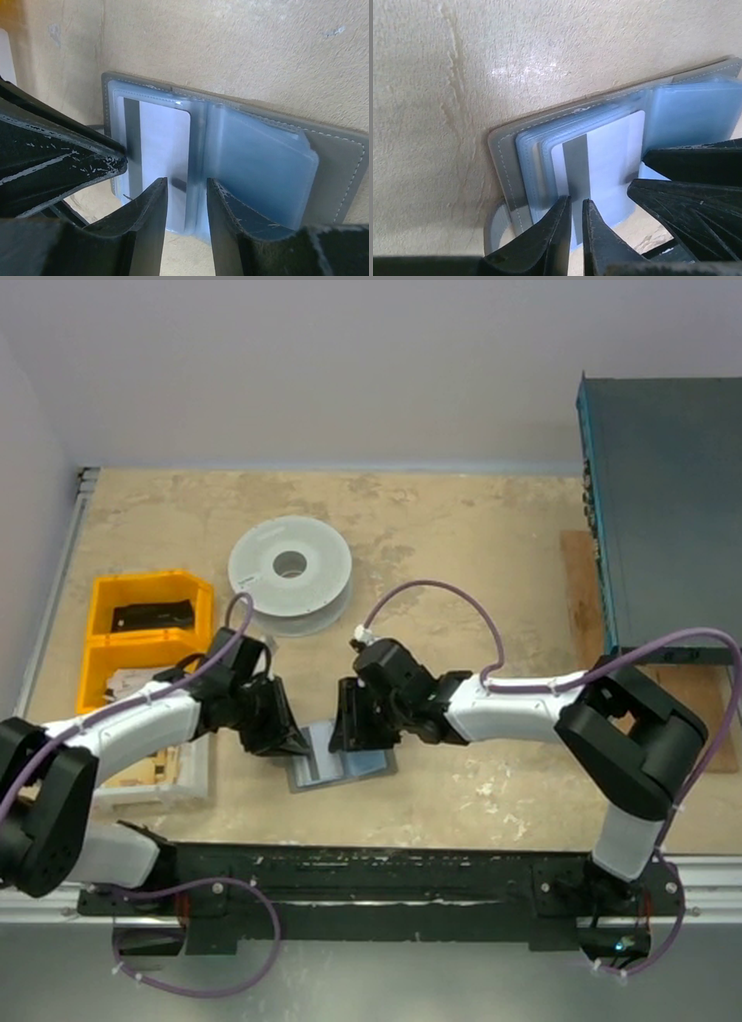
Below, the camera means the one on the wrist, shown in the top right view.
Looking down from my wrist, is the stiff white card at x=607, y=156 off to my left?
no
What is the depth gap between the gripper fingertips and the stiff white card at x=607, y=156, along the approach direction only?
around 1.8 cm
